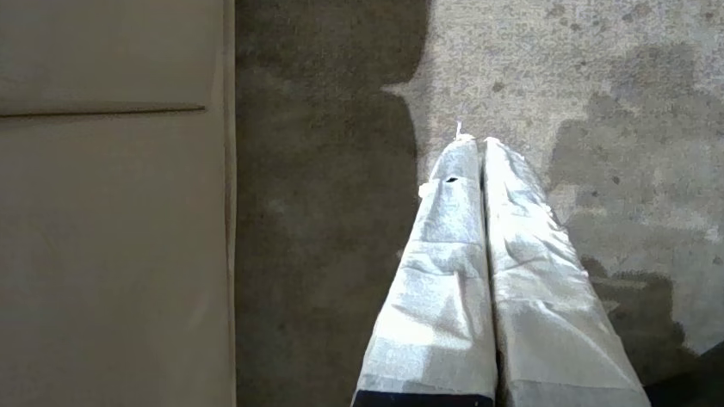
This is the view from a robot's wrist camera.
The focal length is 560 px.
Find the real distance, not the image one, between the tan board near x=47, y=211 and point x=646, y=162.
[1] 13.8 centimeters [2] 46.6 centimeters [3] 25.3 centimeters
2
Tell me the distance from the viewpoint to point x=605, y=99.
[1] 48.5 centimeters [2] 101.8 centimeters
1
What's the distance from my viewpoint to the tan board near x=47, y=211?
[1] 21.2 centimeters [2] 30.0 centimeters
1
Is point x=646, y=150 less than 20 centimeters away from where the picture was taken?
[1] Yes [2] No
2
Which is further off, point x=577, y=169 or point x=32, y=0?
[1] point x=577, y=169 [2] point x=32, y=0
1
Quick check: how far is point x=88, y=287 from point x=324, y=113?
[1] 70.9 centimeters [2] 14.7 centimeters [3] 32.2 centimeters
3
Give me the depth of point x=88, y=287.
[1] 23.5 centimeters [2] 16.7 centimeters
1
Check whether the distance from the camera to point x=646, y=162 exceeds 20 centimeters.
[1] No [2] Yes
2
